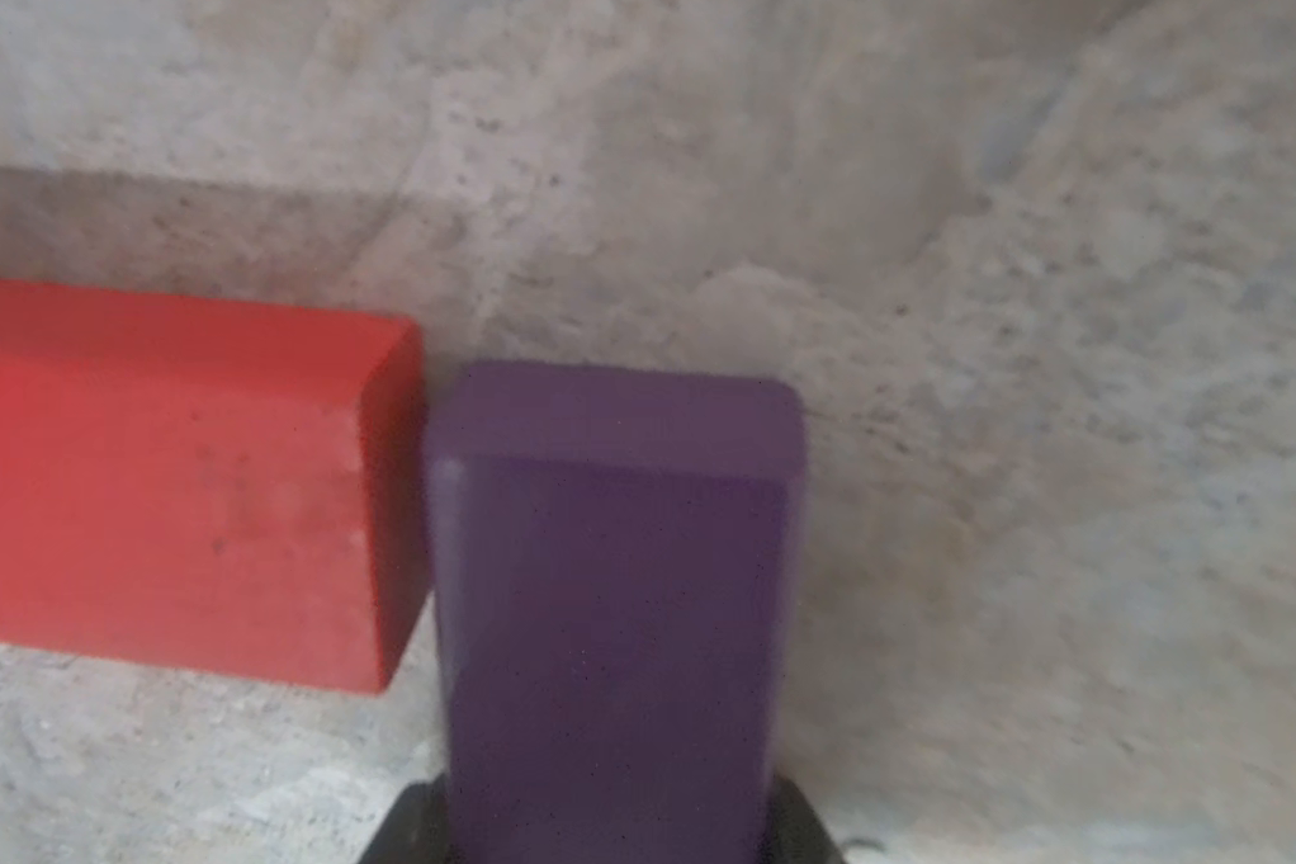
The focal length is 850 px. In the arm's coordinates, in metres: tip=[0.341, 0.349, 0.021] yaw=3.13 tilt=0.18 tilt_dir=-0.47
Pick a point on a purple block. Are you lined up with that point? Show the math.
Purple block: at (635, 657)
Going straight down, the gripper lands at: (604, 810)
Gap right in the image ~ 0.005 m
Gap up in the image ~ 0.031 m
Image right, in the arm's axes = (cos(yaw), sin(yaw)) = (cos(3.13), sin(3.13)) = (-1.000, 0.012)
Image up, in the arm's axes = (-sin(yaw), cos(yaw)) = (-0.012, -1.000)
Move = gap right * image right + gap up * image up = 0.005 * (-1.000, 0.012) + 0.031 * (-0.012, -1.000) = (-0.005, -0.031) m
New position = tip + move = (0.341, 0.349) + (-0.005, -0.031) = (0.336, 0.318) m
Distance to move = sqrt((-0.005)**2 + (-0.031)**2) = 0.031 m
Lined up (within 0.02 m)? 0.031 >= 0.02, so no
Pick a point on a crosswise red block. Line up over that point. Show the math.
Crosswise red block: at (61, 467)
Going straight down, the gripper lands at: (604, 810)
Gap right in the image ~ -0.045 m
Gap up in the image ~ 0.044 m
Image right, in the arm's axes = (cos(yaw), sin(yaw)) = (cos(3.13), sin(3.13)) = (-1.000, 0.012)
Image up, in the arm's axes = (-sin(yaw), cos(yaw)) = (-0.012, -1.000)
Move = gap right * image right + gap up * image up = -0.045 * (-1.000, 0.012) + 0.044 * (-0.012, -1.000) = (0.044, -0.045) m
New position = tip + move = (0.341, 0.349) + (0.044, -0.045) = (0.385, 0.304) m
Distance to move = sqrt(0.044**2 + (-0.045)**2) = 0.063 m
Lined up before moving (within 0.02 m)? 0.063 >= 0.02, so no
